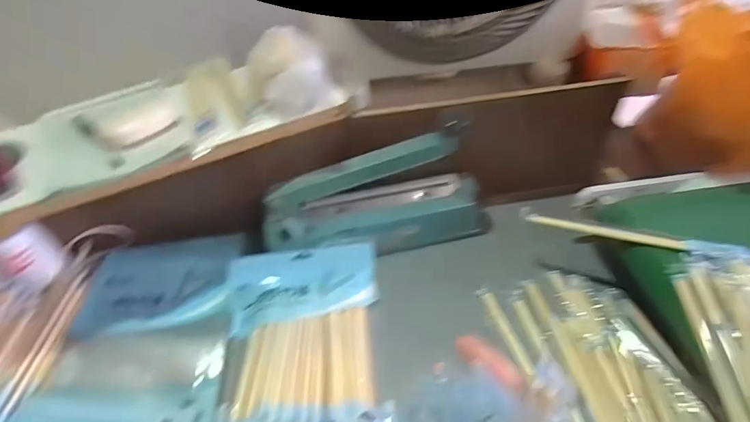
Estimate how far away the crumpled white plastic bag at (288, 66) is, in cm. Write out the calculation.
Opposite edges: (288, 25), (288, 117)
True size ≈ 11.3 cm
Apparent size = 117 − 25 = 92 px
Focal length ≈ 420 px
Depth = focal length × true size ÷ apparent size = 420 × 11.3 ÷ 92 = 51.6 cm
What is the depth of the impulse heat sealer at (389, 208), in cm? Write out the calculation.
Opposite edges: (263, 238), (476, 180)
True size ≈ 30.0 cm
Apparent size = √((476 − 263)² + (238 − 180)²) = 221 px
Depth = focal length × true size ÷ apparent size = 420 × 30.0 ÷ 221 = 57.0 cm
